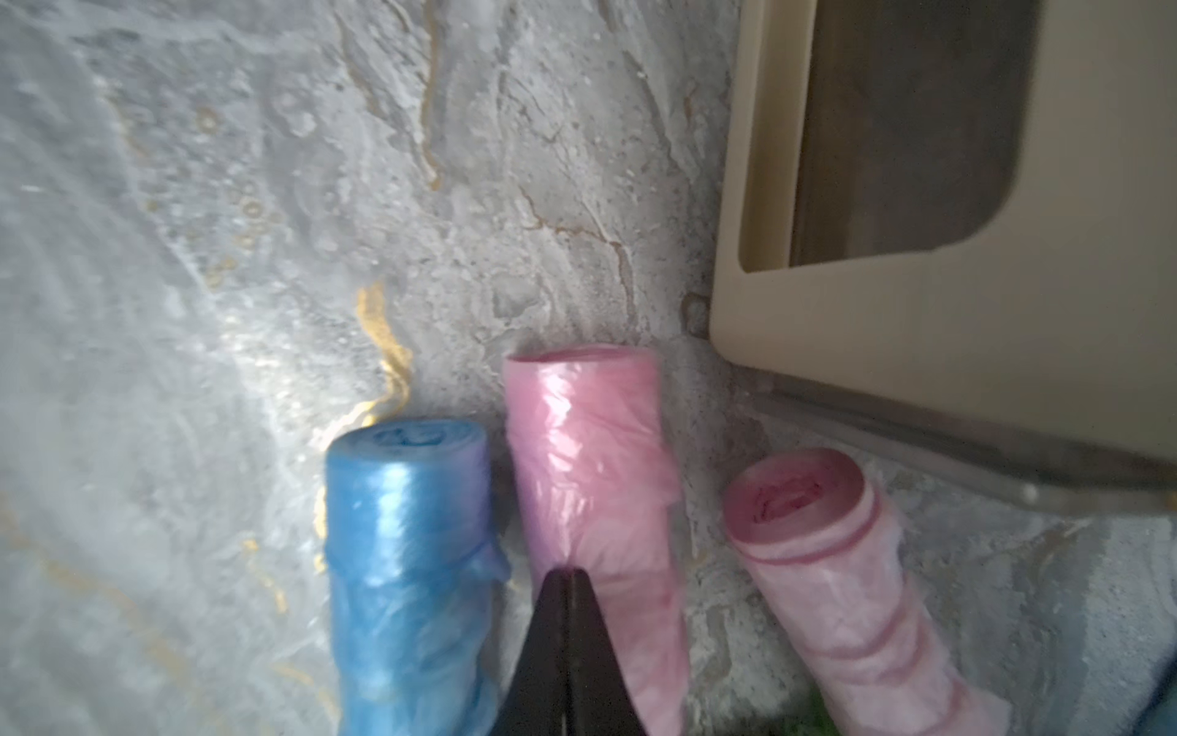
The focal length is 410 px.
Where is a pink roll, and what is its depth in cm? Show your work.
Location: (598, 486)
Edge pixels: (530, 558), (669, 533)
Apparent span = √((669 - 530)² + (558 - 533)²) = 141 px
True span ≈ 3.4 cm
Depth = focal length · true span / apparent span = 410 · 3.4 / 141 = 9.9 cm
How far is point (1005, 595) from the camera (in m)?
0.167
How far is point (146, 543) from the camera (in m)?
0.103
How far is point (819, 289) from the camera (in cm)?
8.2
